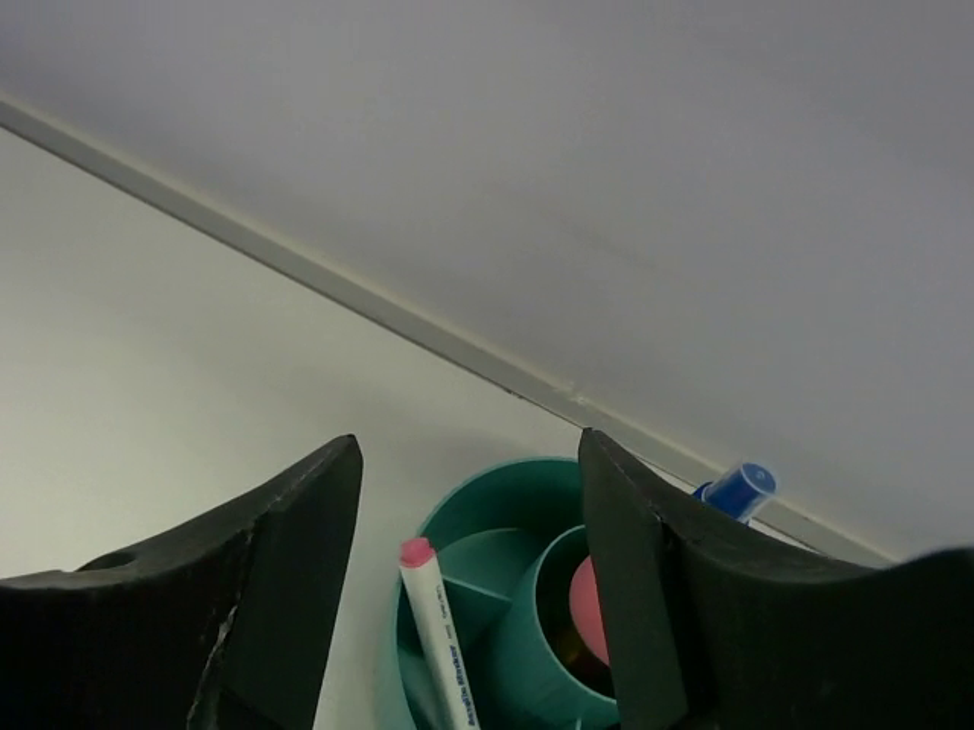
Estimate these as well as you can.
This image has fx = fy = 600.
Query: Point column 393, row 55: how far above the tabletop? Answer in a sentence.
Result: It's 6.8 inches up.
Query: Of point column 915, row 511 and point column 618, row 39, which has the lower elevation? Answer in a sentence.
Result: Point column 915, row 511 is lower.
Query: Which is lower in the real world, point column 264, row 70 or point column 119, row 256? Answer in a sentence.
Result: It's point column 119, row 256.
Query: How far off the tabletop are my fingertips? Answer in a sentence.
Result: I'd estimate 7.3 inches.
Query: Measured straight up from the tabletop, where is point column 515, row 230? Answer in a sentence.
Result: It's 4.0 inches up.
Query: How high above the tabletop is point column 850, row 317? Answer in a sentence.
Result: It's 5.6 inches up.
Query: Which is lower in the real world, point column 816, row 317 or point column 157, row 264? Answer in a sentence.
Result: Point column 157, row 264 is lower.
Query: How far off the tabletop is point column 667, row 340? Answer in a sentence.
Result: Its height is 2.9 inches.
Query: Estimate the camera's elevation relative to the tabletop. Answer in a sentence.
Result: The camera is at 12.0 inches.
